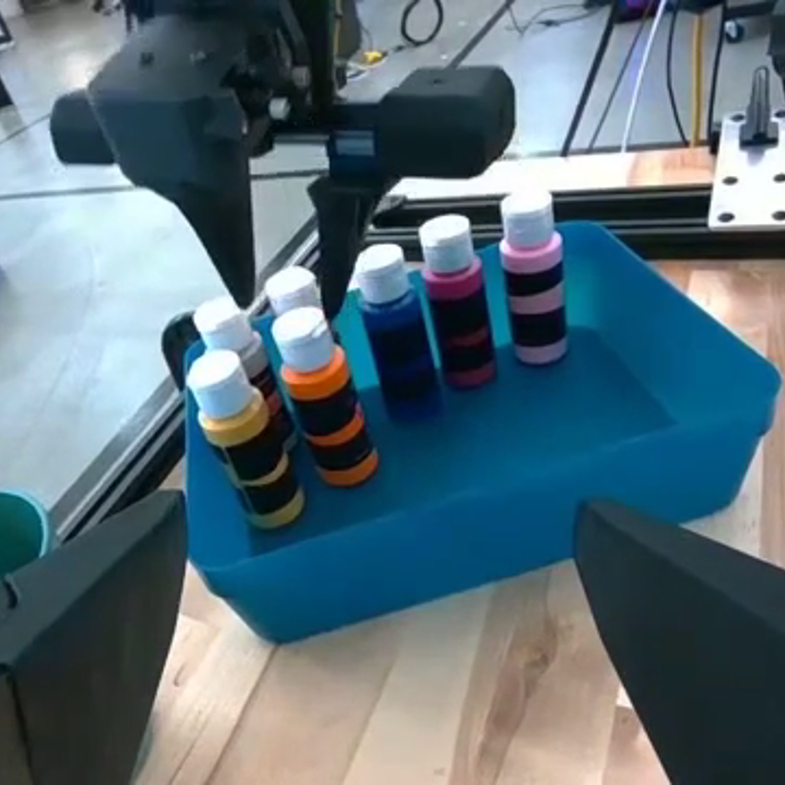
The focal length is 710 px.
will need to grip the small purple bottle seen at (391, 308), how wide is it
Reply in plain English.

About 3.2 centimetres across.

Tell me how far into the scene the blue tray sits, measured from the camera. Reply in plain English.

28.0 centimetres, roughly.

How long does the small purple bottle seen at (391, 308) measure from end to end? Reply in plain English.

10.6 centimetres.

Measure the small purple bottle seen at (391, 308) to the blue tray seen at (493, 500), straight line. Reply in plain English.

Looks like 13.6 centimetres.

I want to know how far the white cap seen at (304, 339) is from the camera. Reply in plain English.

33.4 centimetres from the camera.

